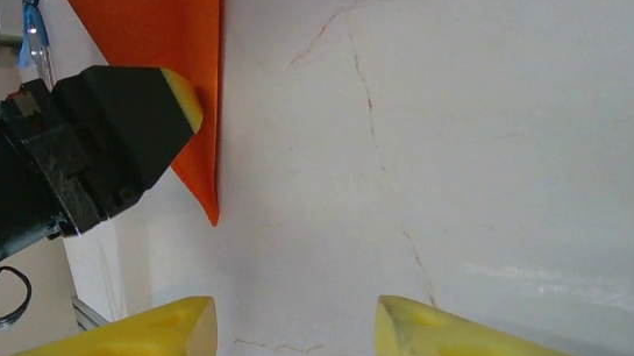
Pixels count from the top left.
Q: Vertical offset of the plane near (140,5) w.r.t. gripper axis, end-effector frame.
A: You need 3.5 cm up.
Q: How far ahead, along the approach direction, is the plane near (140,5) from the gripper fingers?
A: Approx. 18.0 cm.
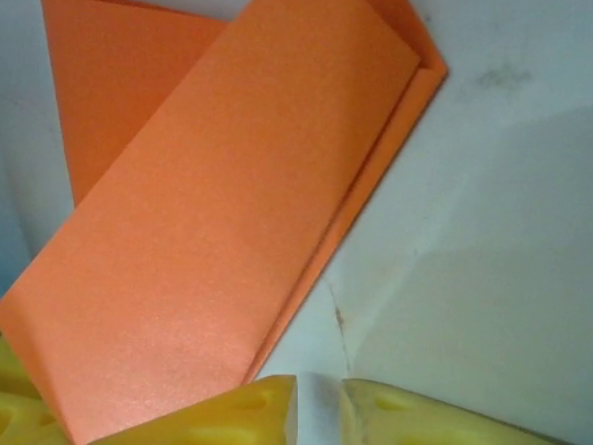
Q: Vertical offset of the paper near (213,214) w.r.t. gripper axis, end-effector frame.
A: You need 3.6 cm up.
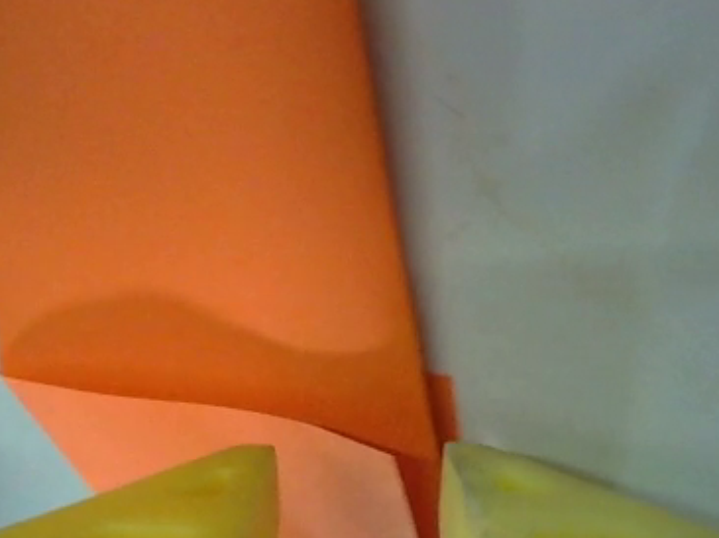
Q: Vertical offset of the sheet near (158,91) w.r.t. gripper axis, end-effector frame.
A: You need 3.4 cm up.
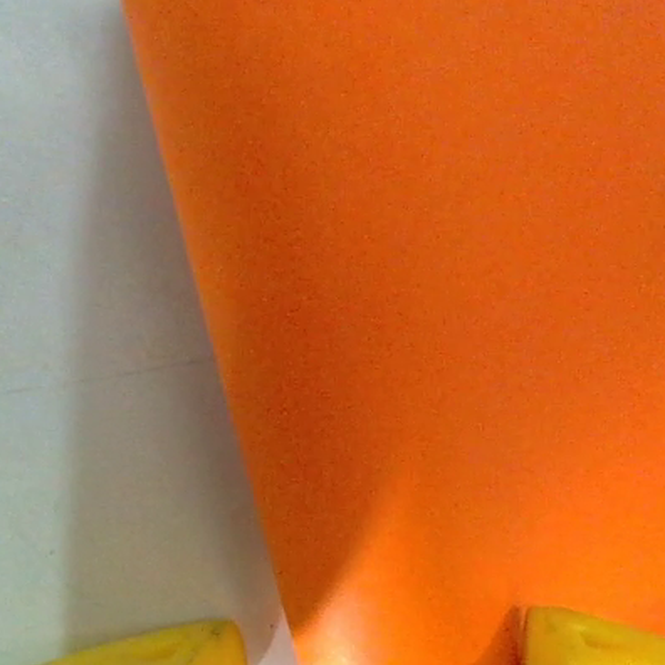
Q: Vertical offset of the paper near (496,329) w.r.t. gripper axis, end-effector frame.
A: You need 4.0 cm up.
